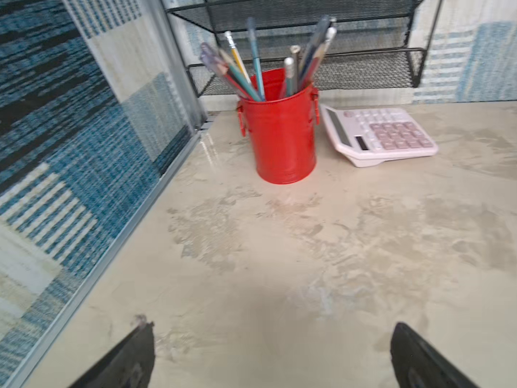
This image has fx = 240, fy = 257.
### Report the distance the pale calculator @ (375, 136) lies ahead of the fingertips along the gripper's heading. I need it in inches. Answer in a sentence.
The approach depth from the fingertips to the pale calculator @ (375, 136) is about 11.1in.

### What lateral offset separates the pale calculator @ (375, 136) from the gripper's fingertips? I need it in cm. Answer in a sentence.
Measured left/right from the fingertips, the pale calculator @ (375, 136) sits 14.6cm to the right.

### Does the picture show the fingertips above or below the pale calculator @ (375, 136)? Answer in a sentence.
The fingertips appear below the pale calculator @ (375, 136) in the picture.

